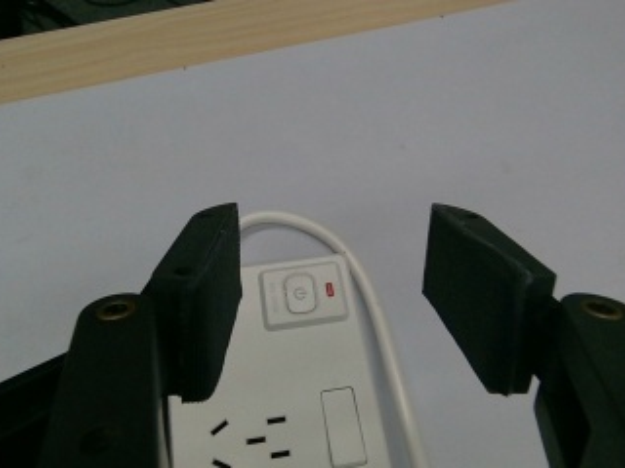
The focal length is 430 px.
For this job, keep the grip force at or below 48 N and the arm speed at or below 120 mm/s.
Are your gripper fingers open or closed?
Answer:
My gripper fingers are open.
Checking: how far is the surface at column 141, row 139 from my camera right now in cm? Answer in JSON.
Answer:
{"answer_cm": 26.7}
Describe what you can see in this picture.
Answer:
A white power strip with a curved white cable lies on a pale surface, with two black gripper fingers in front of it and a light wooden edge behind.
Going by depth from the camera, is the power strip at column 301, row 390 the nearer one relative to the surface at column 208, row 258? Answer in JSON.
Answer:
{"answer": false}
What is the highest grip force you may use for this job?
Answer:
The highest grip force I may use is 48 N.
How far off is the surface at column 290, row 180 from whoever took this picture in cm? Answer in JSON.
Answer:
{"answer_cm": 25.3}
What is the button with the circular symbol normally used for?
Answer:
Switching power on or off
